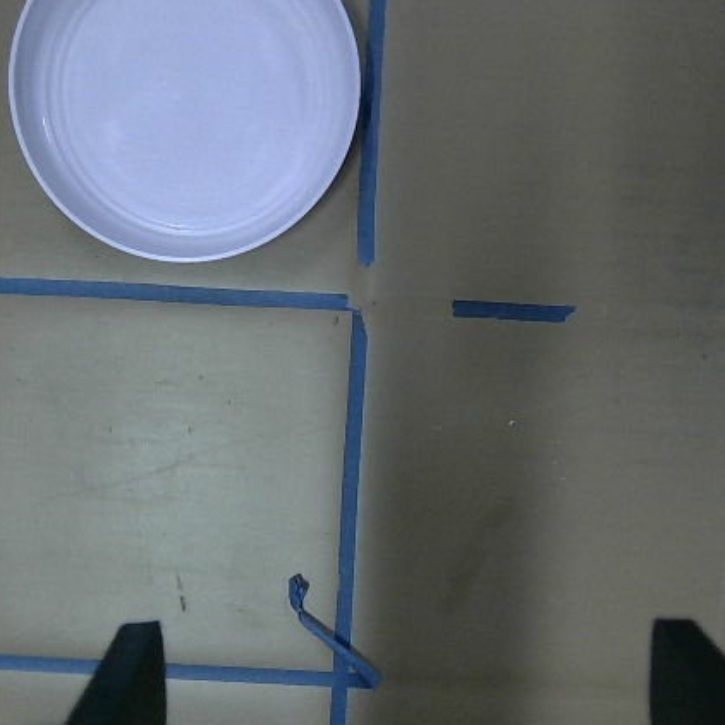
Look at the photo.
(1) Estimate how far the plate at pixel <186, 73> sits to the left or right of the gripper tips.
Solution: Left: 0.110 meters
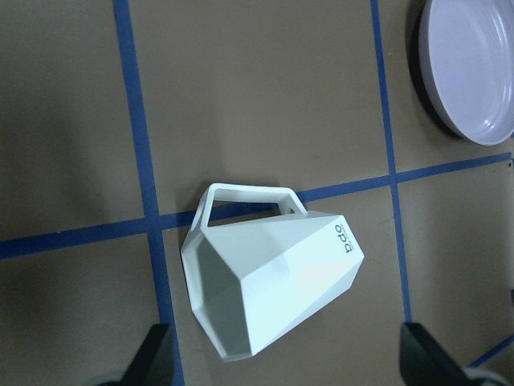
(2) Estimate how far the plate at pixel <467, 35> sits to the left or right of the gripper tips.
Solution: Right: 0.228 meters
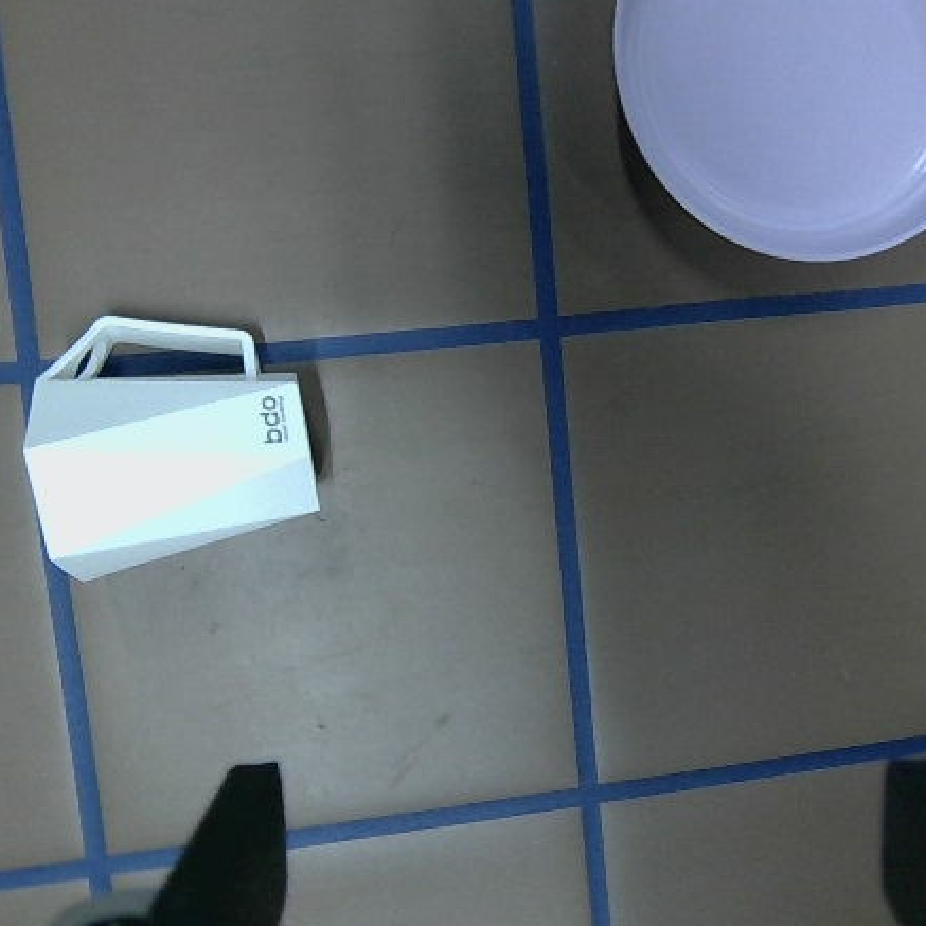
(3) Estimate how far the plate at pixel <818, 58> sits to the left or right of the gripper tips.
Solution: Right: 0.138 meters
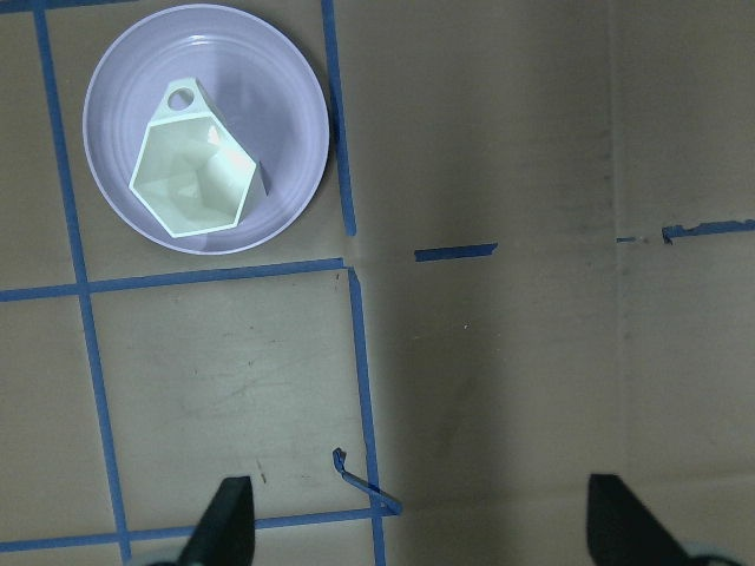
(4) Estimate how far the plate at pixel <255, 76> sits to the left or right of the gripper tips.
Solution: Left: 0.119 meters
